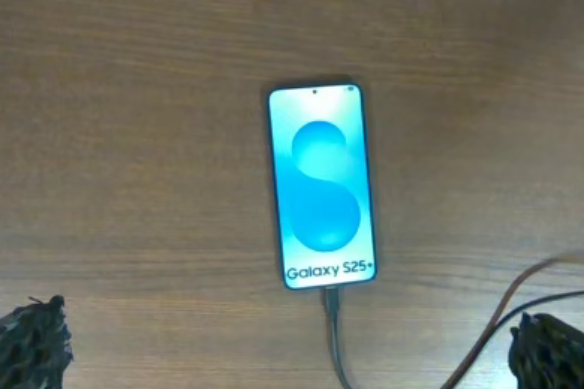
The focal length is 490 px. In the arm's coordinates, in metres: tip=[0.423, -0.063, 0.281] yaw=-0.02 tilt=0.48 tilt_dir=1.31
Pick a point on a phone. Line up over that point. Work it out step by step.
Phone: at (316, 112)
Where the gripper would land: (251, 210)
Offset right in the picture ≈ 0.049 m
Offset up in the picture ≈ 0.077 m
Picture right, in the arm's axes = (cos(yaw), sin(yaw)) = (cos(-0.02), sin(-0.02)) = (1.000, -0.020)
Picture up, in the arm's axes = (-sin(yaw), cos(yaw)) = (0.020, 1.000)
Move = offset right · picture right + offset up · picture up = 0.049 · (1.000, -0.020) + 0.077 · (0.020, 1.000) = (0.051, 0.076) m
Target = tip + move = (0.423, -0.063) + (0.051, 0.076) = (0.474, 0.013) m
Length of the move = √(0.051² + 0.076²) = 0.092 m
Already lined up (within 0.02 m)? 0.092 ≥ 0.02, so no
